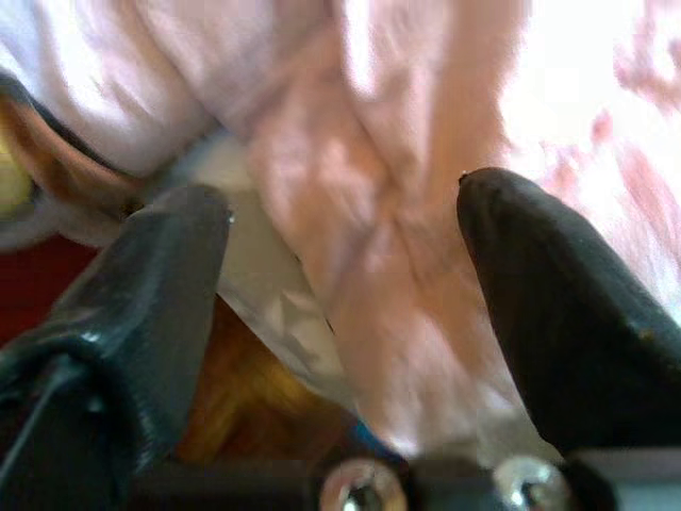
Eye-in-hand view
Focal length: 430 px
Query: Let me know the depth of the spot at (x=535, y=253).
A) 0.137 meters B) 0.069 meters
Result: B) 0.069 meters
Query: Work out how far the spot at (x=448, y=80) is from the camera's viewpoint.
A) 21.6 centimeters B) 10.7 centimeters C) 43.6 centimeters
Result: B) 10.7 centimeters
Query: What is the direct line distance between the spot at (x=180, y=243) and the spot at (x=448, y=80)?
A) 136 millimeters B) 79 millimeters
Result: B) 79 millimeters
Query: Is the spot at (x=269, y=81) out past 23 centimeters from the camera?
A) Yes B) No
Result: B) No
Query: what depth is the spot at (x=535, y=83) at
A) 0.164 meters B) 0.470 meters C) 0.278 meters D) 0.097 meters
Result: D) 0.097 meters
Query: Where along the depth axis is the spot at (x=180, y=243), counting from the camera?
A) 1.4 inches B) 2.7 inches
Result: B) 2.7 inches
